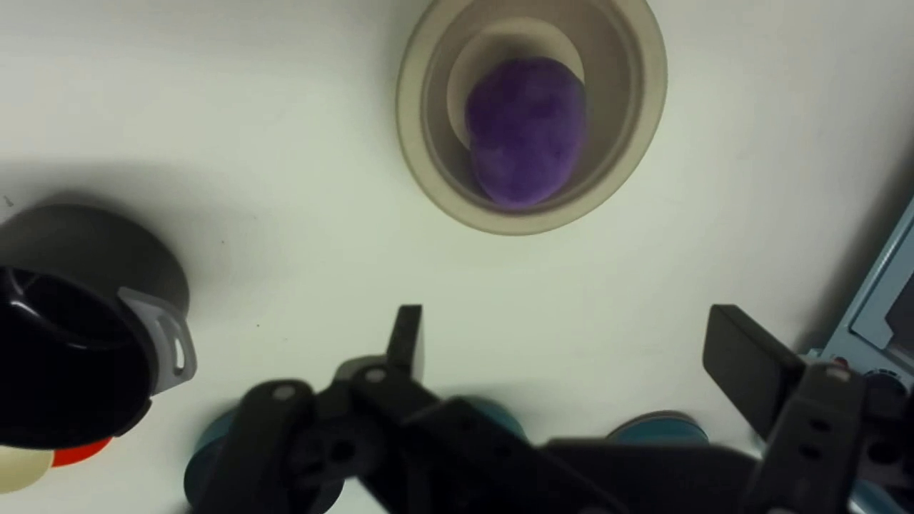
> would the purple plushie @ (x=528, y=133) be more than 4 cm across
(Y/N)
Y
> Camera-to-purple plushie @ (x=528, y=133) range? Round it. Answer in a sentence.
From the look of it, the purple plushie @ (x=528, y=133) is 27 cm from the camera.
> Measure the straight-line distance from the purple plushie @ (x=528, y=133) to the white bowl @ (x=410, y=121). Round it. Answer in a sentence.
From the purple plushie @ (x=528, y=133) to the white bowl @ (x=410, y=121) it is 6 cm.
